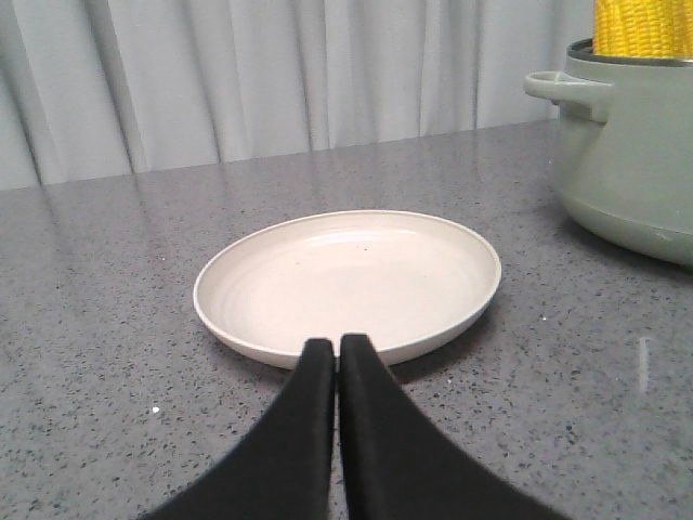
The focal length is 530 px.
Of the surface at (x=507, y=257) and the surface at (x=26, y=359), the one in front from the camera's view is the surface at (x=26, y=359).
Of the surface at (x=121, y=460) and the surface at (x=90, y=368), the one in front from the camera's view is the surface at (x=121, y=460).
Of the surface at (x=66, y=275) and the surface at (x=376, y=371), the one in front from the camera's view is the surface at (x=376, y=371).
